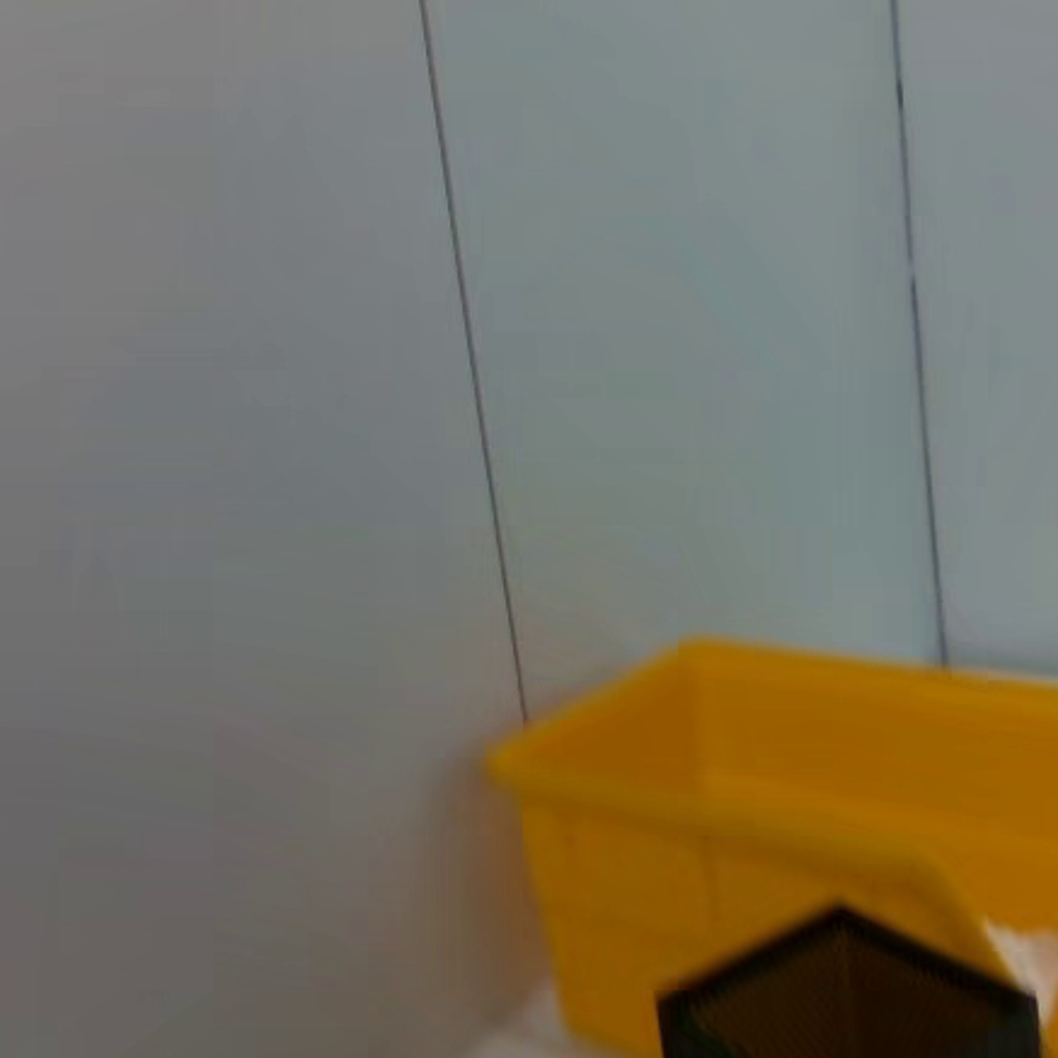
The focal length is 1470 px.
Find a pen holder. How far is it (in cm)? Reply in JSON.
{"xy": [836, 1005], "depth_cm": 43.8}
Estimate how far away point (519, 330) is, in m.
0.598
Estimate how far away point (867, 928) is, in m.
0.431
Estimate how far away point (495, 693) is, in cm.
59.2
